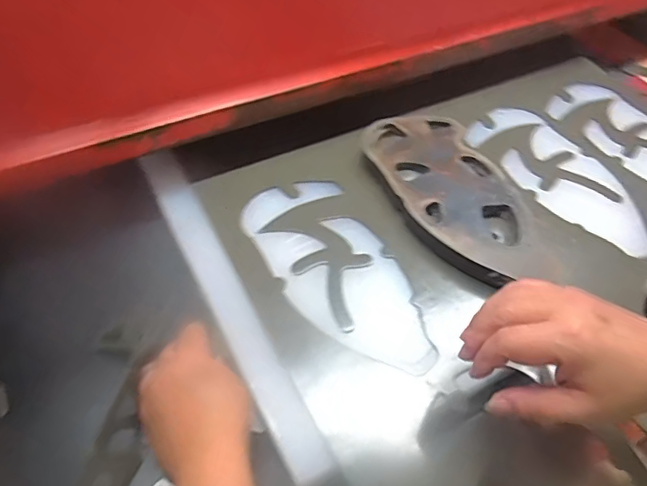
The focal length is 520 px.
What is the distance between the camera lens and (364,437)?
38.6cm

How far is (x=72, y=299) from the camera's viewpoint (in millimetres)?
524

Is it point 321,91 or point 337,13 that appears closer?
point 321,91

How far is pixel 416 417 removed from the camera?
394mm

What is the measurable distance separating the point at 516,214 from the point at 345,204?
6.64 inches

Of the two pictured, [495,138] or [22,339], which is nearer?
[22,339]

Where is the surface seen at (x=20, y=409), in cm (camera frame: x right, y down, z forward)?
(-26.6, 14.6, 45.2)

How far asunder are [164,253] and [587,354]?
0.429m

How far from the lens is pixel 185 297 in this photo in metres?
0.565

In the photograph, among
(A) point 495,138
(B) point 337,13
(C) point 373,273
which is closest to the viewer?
(C) point 373,273

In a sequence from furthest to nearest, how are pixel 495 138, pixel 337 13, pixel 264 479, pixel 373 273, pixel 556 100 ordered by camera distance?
1. pixel 337 13
2. pixel 556 100
3. pixel 495 138
4. pixel 373 273
5. pixel 264 479

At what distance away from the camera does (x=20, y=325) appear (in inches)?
19.37

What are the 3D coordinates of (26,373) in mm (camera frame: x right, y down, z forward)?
(-271, 119, 470)

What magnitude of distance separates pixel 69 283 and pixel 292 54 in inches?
23.62

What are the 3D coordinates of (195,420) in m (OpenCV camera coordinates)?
(-0.085, 0.118, 0.343)

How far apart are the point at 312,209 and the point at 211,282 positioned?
5.23 inches

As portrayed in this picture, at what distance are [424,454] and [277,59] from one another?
770 millimetres

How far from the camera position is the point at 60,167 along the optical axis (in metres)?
0.500

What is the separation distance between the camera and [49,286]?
0.521 m

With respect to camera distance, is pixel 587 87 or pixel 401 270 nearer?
pixel 401 270

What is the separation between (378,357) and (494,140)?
312 mm

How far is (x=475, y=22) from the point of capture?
3.151ft

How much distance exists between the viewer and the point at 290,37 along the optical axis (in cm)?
91.4
